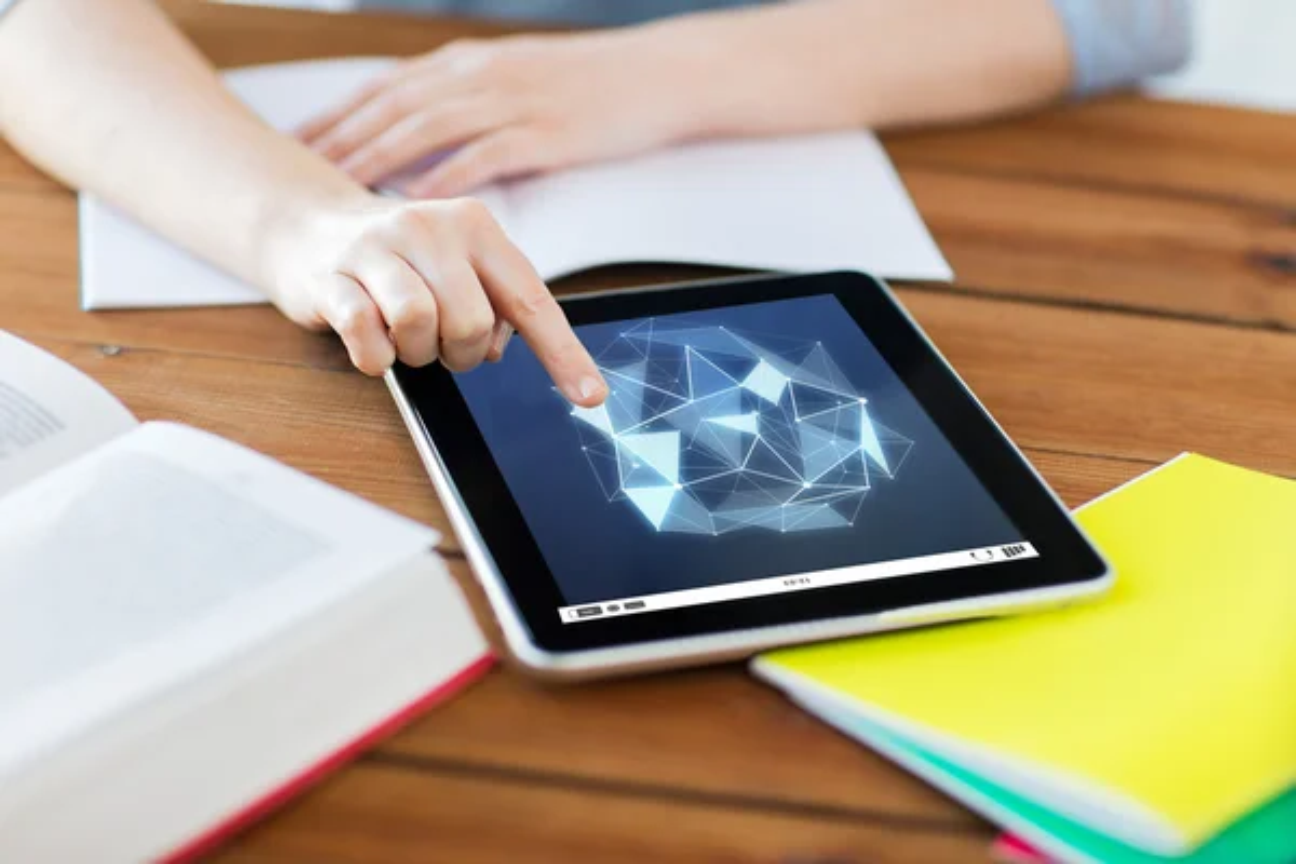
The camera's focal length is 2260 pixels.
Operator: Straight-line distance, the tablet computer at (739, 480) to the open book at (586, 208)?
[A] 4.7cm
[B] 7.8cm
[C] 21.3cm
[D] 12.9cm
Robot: C
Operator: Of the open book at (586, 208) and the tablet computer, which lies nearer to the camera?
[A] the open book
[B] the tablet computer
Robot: B
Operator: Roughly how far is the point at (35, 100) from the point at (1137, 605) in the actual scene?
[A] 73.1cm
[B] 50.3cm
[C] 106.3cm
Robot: B
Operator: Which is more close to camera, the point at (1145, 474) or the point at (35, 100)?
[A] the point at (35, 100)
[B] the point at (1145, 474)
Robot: B
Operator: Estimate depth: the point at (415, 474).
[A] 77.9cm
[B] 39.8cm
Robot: A
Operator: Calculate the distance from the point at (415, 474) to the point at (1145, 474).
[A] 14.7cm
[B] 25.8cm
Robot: B
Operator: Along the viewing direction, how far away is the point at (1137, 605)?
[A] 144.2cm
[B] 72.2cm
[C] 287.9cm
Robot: B
